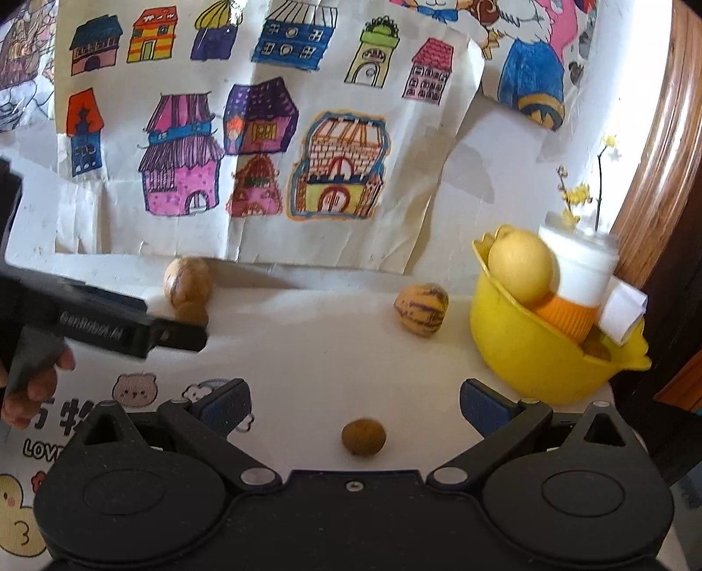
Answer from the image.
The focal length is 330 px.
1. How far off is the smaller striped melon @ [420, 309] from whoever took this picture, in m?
Estimated at 0.297 metres.
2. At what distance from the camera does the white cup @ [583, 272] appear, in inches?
Around 8.6 inches.
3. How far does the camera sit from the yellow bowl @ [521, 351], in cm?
The depth is 23.9 centimetres.
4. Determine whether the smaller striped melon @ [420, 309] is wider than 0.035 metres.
yes
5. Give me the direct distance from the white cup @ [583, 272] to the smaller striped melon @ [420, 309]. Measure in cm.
They're about 15.0 centimetres apart.
